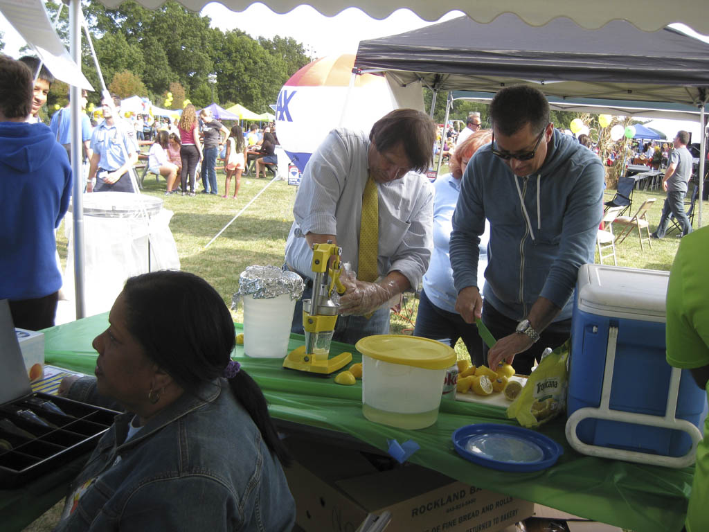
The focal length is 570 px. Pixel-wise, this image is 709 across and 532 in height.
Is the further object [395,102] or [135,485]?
[395,102]

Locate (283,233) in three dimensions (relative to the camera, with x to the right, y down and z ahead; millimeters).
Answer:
(-1098, -509, 8844)

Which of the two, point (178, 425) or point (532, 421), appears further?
point (532, 421)

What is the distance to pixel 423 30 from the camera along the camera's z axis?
13.2 feet

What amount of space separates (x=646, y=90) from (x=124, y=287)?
4723 millimetres

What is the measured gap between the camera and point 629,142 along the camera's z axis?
22.8 m

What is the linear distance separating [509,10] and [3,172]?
2.20 m

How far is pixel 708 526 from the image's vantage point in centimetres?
106

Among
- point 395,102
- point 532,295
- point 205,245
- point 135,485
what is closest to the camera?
point 135,485

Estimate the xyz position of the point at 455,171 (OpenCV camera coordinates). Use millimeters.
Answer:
(545, -512, 3096)

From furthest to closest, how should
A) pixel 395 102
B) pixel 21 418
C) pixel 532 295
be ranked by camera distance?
pixel 395 102
pixel 532 295
pixel 21 418

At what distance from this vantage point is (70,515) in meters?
1.09

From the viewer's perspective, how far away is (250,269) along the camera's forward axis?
6.37ft

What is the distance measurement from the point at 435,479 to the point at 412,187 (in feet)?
3.83

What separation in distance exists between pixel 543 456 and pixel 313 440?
2.12ft

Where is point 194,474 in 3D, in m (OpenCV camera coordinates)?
(-0.27, 0.35, 0.96)

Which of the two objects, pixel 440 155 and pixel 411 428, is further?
pixel 440 155

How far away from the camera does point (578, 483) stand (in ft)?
4.38

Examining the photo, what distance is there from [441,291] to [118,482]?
6.64 feet

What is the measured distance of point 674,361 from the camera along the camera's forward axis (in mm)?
1154

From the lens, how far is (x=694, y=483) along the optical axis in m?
1.13

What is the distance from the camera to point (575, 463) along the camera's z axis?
142 cm

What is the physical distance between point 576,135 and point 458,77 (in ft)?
33.9
